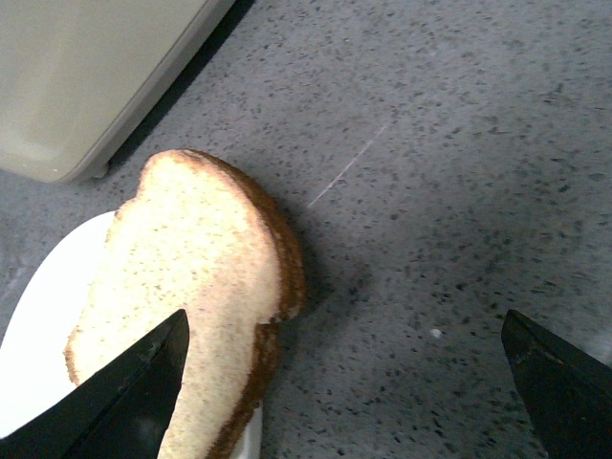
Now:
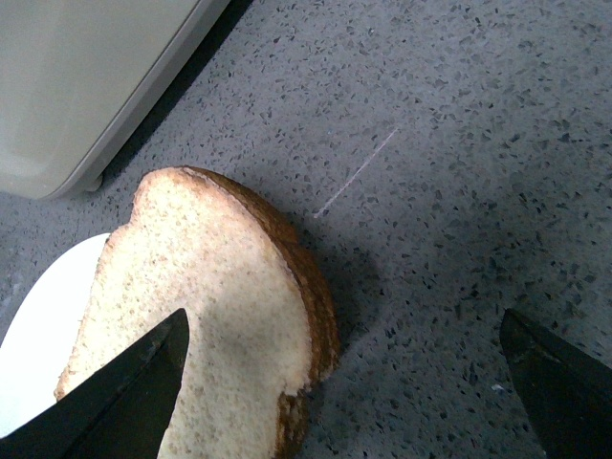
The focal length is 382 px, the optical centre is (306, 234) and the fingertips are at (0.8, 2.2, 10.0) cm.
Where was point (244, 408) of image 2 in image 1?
[227, 340]
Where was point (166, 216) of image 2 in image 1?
[168, 191]
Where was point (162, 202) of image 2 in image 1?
[164, 179]
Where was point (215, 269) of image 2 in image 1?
[208, 232]
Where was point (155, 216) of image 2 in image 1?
[158, 191]
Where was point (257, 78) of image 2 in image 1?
[249, 79]
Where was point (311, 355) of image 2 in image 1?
[280, 291]
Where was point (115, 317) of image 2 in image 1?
[121, 280]
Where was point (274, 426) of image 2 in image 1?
[251, 350]
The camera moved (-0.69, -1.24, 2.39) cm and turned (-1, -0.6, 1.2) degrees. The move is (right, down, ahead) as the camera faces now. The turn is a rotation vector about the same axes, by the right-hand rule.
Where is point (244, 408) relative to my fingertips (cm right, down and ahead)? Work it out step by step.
Match in image 1: (227, 340)
Lens distortion: small
With the camera's turn undone = (227, 340) rotated by (1, 0.6, -1.2) degrees = (234, 334)
Shift in y = 334 − 408 = -74 px
Pixels from centre = 334 − 234 = 100 px
Depth = (focal length × move down − pixels from centre × move ahead) / shift = (382 × (-1.24) − 100 × 2.39) / (-74) = (-473.68 − 239) / (-74) = -712.68 / (-74) = 9.6 cm
Right of the camera = (x − centre x) × depth / focal length = (244 − 306) × 9.6 / 382 = -1.6 cm
Down from the camera = (y − centre y) × depth / focal length = (408 − 234) × 9.6 / 382 = 4.4 cm
Offset = (right, down, depth) − fingertips = (-1.6, 4.4, 9.6) − (0.8, 2.2, 10.0) = (-2.4, 2.2, -0.4) cm
Between the fingers? maybe
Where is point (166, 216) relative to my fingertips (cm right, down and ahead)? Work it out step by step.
Match in image 1: (168, 191)
Lens distortion: small
With the camera's turn undone = (168, 191) rotated by (1, 0.6, -1.2) degrees = (171, 187)
Shift in y = 187 − 216 = -29 px
Pixels from centre = 187 − 234 = -47 px
Depth = (focal length × move down − pixels from centre × move ahead) / shift = (382 × (-1.24) − (-47) × 2.39) / (-29) = (-473.68 − (-112.33)) / (-29) = -361.35 / (-29) = 12.5 cm
Right of the camera = (x − centre x) × depth / focal length = (166 − 306) × 12.5 / 382 = -4.6 cm
Down from the camera = (y − centre y) × depth / focal length = (216 − 234) × 12.5 / 382 = -0.6 cm
Offset = (right, down, depth) − fingertips = (-4.6, -0.6, 12.5) − (0.8, 2.2, 10.0) = (-5.4, -2.8, 2.5) cm
Between the fingers? no
